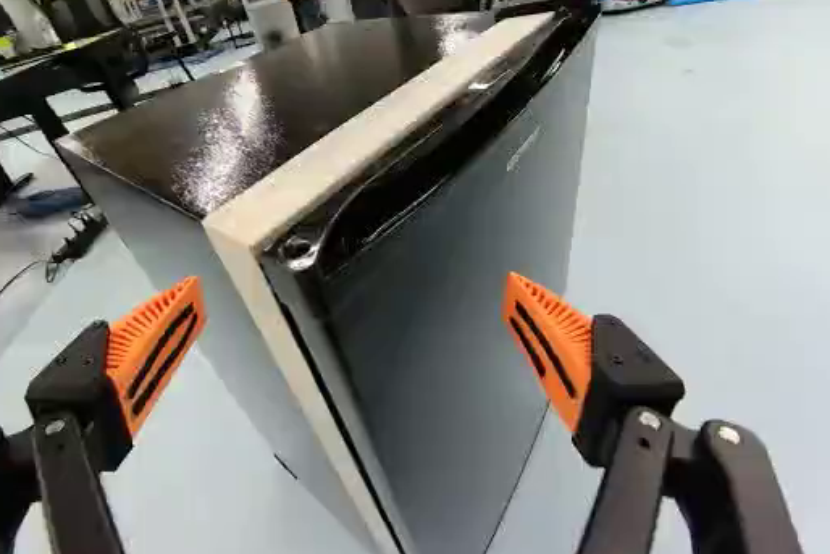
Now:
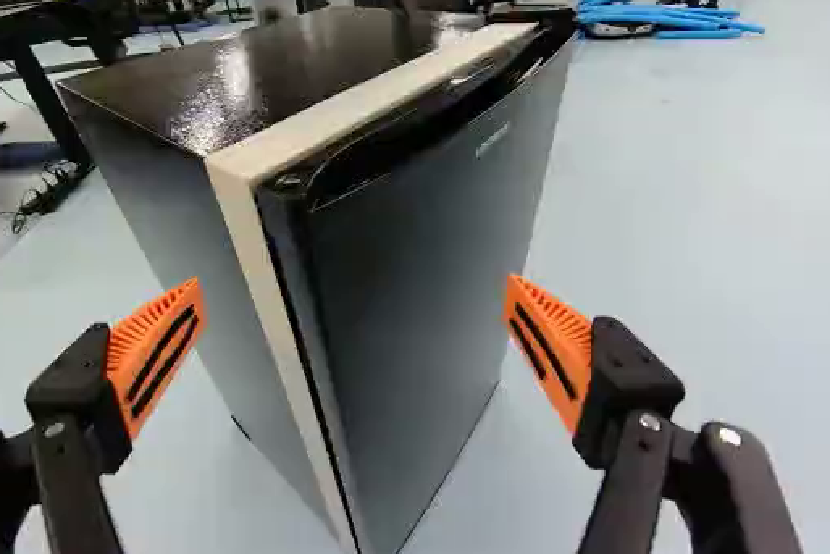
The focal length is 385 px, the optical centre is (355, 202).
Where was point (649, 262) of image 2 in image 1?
[699, 245]
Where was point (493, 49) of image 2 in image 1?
[510, 48]
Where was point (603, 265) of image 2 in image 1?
[648, 254]
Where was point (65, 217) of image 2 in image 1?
[95, 261]
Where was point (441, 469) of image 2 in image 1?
[502, 497]
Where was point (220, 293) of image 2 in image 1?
[239, 344]
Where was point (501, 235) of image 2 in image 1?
[541, 245]
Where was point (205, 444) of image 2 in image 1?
[252, 485]
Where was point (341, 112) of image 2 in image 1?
[351, 145]
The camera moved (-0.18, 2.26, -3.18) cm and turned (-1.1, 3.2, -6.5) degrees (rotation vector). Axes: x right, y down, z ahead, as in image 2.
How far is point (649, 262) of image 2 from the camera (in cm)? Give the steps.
Match in image 1: (699, 245)
Lens distortion: small
Without the rotation = (699, 245) rotated by (1.1, -3.2, 6.5) degrees = (655, 271)
Parallax in y = 271 - 262 = 9 px, too small to triangulate
Depth by eye ≈ 117.9 cm
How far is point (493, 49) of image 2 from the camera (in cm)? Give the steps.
Match in image 1: (510, 48)
Lens distortion: small
Without the rotation = (510, 48) rotated by (1.1, -3.2, 6.5) degrees = (503, 60)
Parallax in y = 60 - 49 = 11 px
Pixels from centre = 60 - 202 = -142 px
Depth = (focal length * move down - pixels from centre * move ahead) / parallax = (385 * 2.26 - (-142) * (-3.18)) / 11 = (870.1 - 451.56) / 11 = 418.54 / 11 = 38.0 cm
